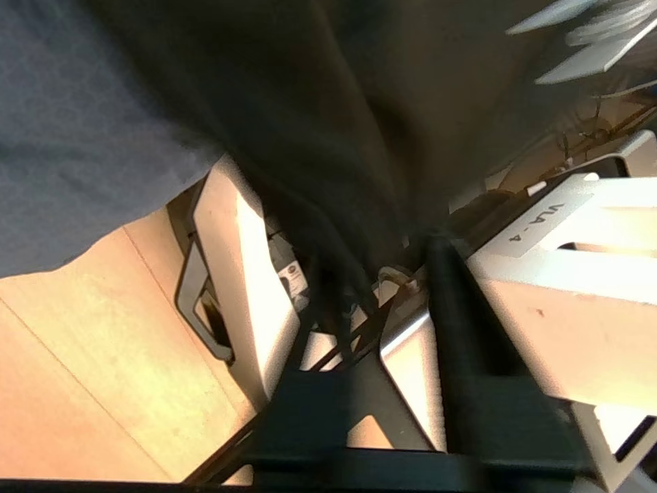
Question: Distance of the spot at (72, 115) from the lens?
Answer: Its depth is about 16.1 centimetres.

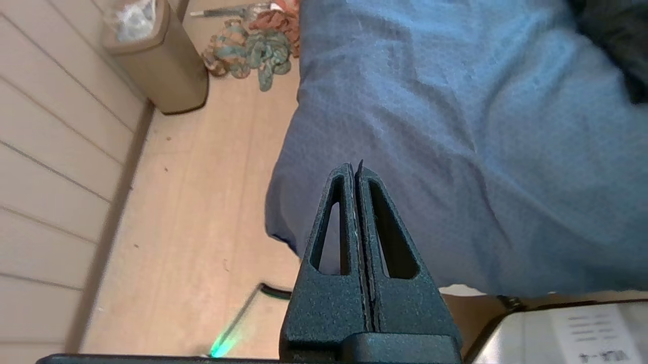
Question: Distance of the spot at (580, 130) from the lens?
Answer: Its depth is about 29.0 centimetres.

